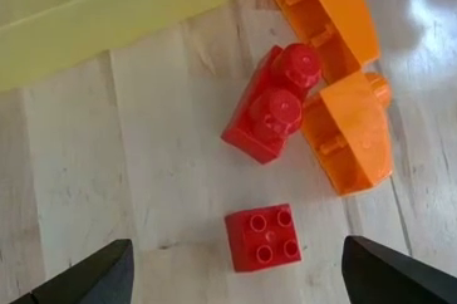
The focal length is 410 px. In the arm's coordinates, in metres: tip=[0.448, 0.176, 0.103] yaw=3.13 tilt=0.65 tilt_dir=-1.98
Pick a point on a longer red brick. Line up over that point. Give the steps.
Longer red brick: at (270, 121)
Spot straight below the gripper: (170, 274)
Offset right in the picture ≈ 0.045 m
Offset up in the picture ≈ 0.078 m
Picture right, in the arm's axes = (cos(yaw), sin(yaw)) = (cos(3.13), sin(3.13)) = (-1.000, 0.012)
Picture up, in the arm's axes = (-sin(yaw), cos(yaw)) = (-0.012, -1.000)
Move = offset right * picture right + offset up * picture up = 0.045 * (-1.000, 0.012) + 0.078 * (-0.012, -1.000) = (-0.046, -0.077) m
Target = tip + move = (0.448, 0.176) + (-0.046, -0.077) = (0.402, 0.099) m
Length of the move = sqrt((-0.046)^2 + (-0.077)^2) = 0.090 m
Lined up to begin with (within 0.02 m)? 0.090 >= 0.02, so no
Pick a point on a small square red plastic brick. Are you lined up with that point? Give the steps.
Small square red plastic brick: at (263, 239)
Spot straight below the gripper: (170, 274)
Offset right in the picture ≈ 0.045 m
Offset up in the picture ≈ 0.019 m
Picture right, in the arm's axes = (cos(yaw), sin(yaw)) = (cos(3.13), sin(3.13)) = (-1.000, 0.012)
Picture up, in the arm's axes = (-sin(yaw), cos(yaw)) = (-0.012, -1.000)
Move = offset right * picture right + offset up * picture up = 0.045 * (-1.000, 0.012) + 0.019 * (-0.012, -1.000) = (-0.045, -0.018) m
Target = tip + move = (0.448, 0.176) + (-0.045, -0.018) = (0.403, 0.158) m
Length of the move = sqrt((-0.045)^2 + (-0.018)^2) = 0.048 m
Lined up (within 0.02 m)? 0.048 >= 0.02, so no
